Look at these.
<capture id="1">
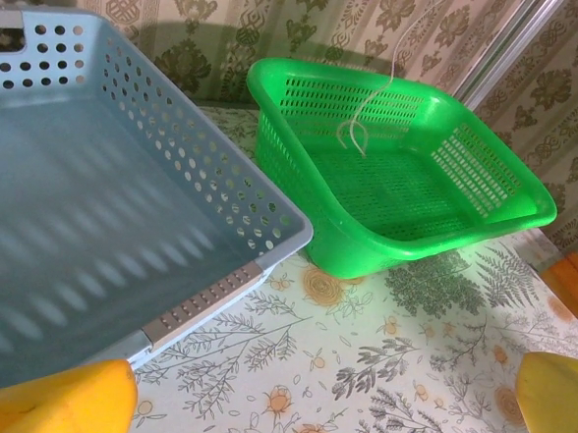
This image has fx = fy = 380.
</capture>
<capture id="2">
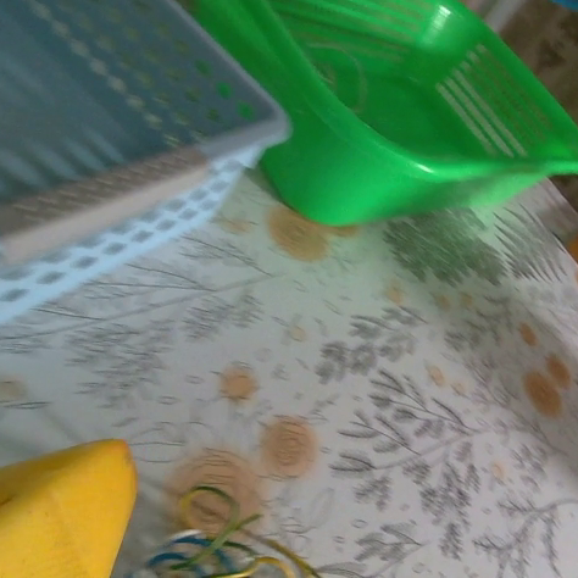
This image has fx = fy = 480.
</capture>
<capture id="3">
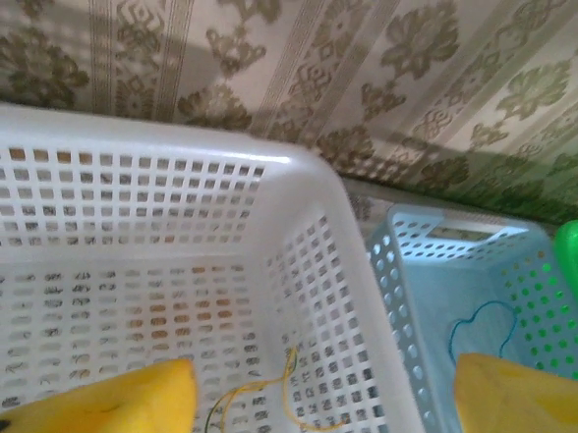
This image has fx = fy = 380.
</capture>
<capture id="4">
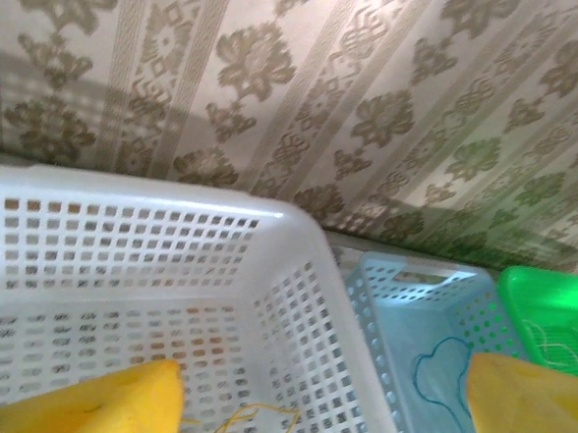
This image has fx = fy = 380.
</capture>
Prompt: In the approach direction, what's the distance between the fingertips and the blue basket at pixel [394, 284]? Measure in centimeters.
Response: 29.0

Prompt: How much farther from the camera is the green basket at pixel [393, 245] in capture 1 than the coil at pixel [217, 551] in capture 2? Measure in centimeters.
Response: 10.8

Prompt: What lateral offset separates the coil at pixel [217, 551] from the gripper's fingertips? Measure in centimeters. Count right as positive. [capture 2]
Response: -5.8

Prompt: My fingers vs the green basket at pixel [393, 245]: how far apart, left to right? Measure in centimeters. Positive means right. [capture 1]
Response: +5.5

